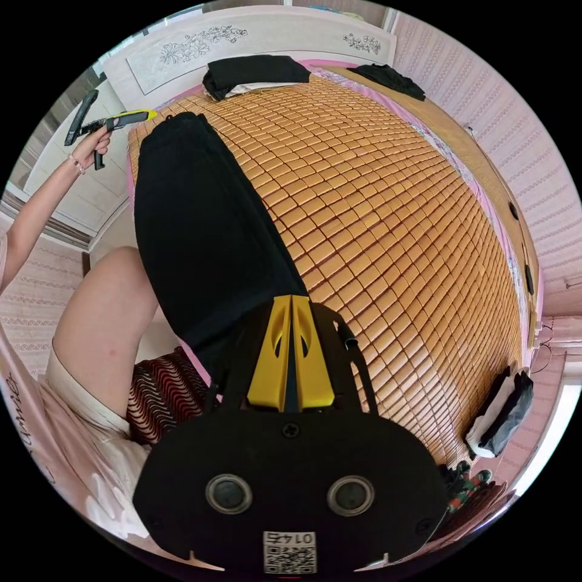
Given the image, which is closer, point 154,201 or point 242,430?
point 242,430

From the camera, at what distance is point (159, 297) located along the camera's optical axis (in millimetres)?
205

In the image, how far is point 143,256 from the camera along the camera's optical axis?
0.20 m

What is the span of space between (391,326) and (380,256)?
0.11 metres

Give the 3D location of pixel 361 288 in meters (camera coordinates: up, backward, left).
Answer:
(0.013, -0.245, -0.105)

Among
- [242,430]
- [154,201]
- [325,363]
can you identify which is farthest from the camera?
[154,201]

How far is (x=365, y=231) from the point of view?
256mm

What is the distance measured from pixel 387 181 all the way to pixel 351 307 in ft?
0.89

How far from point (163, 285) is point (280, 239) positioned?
183mm

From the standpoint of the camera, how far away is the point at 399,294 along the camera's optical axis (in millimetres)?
249

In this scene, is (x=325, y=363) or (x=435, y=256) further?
(x=435, y=256)

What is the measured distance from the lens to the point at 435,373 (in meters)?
0.24

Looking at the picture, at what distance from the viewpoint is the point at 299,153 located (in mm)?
257

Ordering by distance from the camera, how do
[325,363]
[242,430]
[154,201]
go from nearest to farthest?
1. [242,430]
2. [325,363]
3. [154,201]

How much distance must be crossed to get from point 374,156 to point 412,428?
581 millimetres

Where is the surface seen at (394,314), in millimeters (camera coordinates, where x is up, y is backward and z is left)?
(-28, -246, -165)

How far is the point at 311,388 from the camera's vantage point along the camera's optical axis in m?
0.06

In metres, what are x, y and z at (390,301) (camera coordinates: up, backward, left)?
(-0.006, -0.247, -0.157)

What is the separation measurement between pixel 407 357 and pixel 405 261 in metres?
0.17

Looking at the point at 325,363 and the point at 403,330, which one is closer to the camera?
the point at 325,363

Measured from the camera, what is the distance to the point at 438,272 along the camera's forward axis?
0.856ft

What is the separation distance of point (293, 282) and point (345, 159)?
0.28 metres

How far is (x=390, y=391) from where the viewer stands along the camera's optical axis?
0.23 meters
